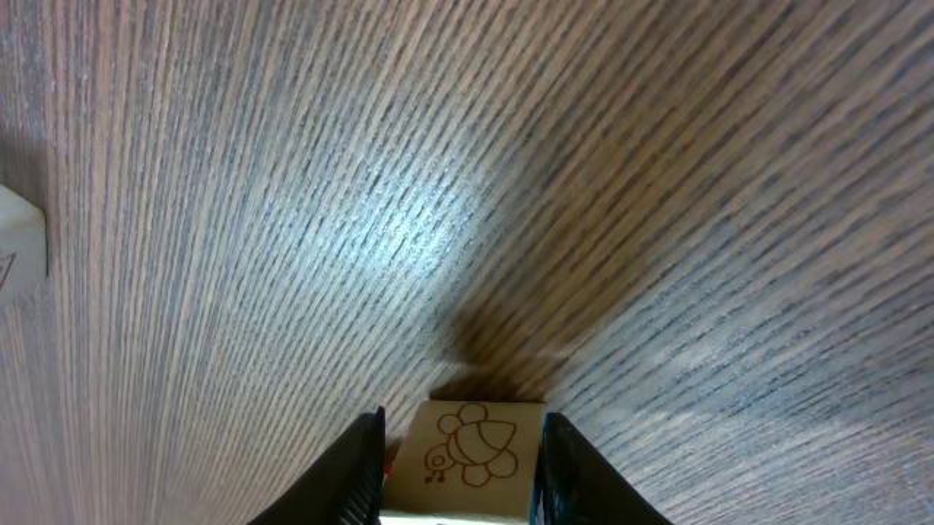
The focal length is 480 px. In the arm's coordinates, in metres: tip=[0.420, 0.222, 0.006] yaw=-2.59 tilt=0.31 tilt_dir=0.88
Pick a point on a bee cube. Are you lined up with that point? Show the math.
Bee cube: at (470, 460)
Going straight down, the gripper lands at: (461, 434)
Gap right in the image ≈ 0.002 m
Gap up in the image ≈ -0.004 m
Image right, in the arm's axes = (cos(yaw), sin(yaw)) = (cos(-2.59), sin(-2.59)) = (-0.852, -0.524)
Image up, in the arm's axes = (-sin(yaw), cos(yaw)) = (0.524, -0.852)
Move = gap right × image right + gap up × image up = 0.002 × (-0.852, -0.524) + (-0.004) × (0.524, -0.852) = (-0.004, 0.002) m
New position = tip + move = (0.420, 0.222) + (-0.004, 0.002) = (0.416, 0.224) m
Distance to move = √((-0.004)² + 0.002²) = 0.004 m
Lined up (within 0.02 m)? 0.004 < 0.02, so yes
